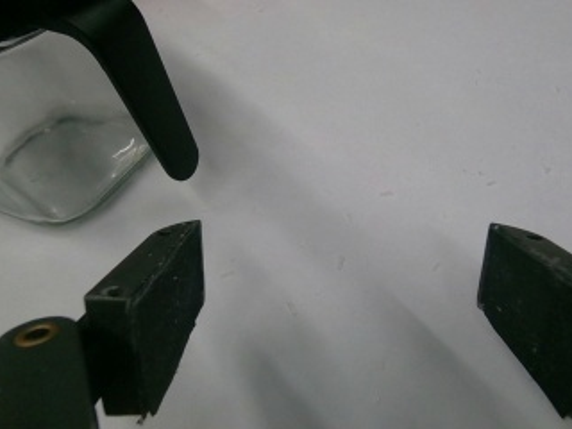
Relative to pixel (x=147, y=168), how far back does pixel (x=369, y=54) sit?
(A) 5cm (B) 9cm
(A) 5cm
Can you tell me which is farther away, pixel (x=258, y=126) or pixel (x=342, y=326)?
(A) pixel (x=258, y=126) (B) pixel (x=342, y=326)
(A) pixel (x=258, y=126)
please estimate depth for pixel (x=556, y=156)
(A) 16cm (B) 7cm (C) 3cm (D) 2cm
(A) 16cm
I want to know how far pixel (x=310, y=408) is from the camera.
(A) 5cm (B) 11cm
(B) 11cm
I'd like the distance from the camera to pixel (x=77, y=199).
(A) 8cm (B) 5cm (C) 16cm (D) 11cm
(C) 16cm
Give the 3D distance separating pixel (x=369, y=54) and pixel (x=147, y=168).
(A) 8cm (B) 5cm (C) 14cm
(C) 14cm
